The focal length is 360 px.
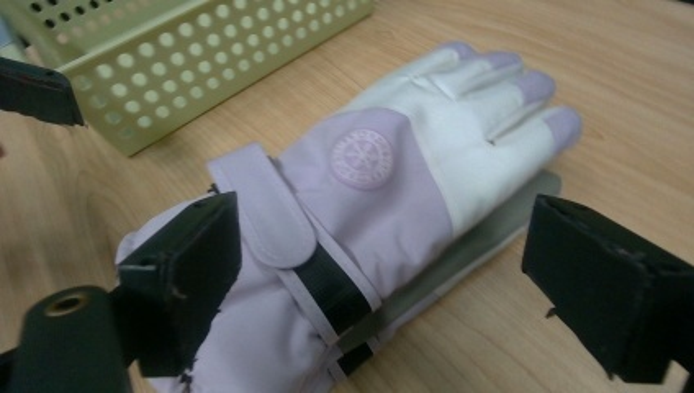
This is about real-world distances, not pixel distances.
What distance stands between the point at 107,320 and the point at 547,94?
0.677 ft

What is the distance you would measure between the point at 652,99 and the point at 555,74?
2.57 inches

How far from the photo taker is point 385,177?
155 millimetres

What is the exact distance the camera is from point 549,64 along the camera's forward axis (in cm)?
28.5

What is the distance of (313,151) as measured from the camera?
6.55 inches

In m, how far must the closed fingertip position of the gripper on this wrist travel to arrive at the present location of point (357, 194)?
0.040

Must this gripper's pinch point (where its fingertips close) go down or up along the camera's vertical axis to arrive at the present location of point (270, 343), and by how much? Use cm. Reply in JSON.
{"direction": "down", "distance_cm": 4.5}

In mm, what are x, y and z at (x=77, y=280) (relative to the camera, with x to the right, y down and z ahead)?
(-169, 53, 222)

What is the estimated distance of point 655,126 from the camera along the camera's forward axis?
23.8cm

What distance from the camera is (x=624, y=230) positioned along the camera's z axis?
0.072 m

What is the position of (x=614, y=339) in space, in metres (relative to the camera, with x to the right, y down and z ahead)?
(0.050, 0.027, 0.066)

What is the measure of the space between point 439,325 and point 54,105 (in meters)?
0.214

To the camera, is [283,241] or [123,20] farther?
[123,20]

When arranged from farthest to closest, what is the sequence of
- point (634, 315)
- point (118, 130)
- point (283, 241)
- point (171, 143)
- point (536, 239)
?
1. point (171, 143)
2. point (118, 130)
3. point (283, 241)
4. point (536, 239)
5. point (634, 315)

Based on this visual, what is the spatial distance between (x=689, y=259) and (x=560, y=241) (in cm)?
17.3

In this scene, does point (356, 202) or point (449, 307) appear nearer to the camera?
point (356, 202)

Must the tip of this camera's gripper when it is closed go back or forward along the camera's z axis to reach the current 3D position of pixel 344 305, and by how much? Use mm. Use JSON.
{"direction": "forward", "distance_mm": 19}

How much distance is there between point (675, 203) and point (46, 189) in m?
0.424

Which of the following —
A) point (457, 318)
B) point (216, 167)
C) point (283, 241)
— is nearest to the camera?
point (283, 241)

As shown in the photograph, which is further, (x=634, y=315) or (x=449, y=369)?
(x=449, y=369)

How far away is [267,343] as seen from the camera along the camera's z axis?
12.5 cm

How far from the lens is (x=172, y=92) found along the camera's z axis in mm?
267

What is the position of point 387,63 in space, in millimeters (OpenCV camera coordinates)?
(35, -116, 310)

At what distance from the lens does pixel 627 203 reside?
209 mm

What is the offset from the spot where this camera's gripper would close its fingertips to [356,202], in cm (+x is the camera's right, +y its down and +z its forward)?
(-0.5, -0.4, 3.8)

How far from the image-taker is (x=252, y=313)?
12.8 centimetres

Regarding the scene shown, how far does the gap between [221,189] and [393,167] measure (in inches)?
2.95
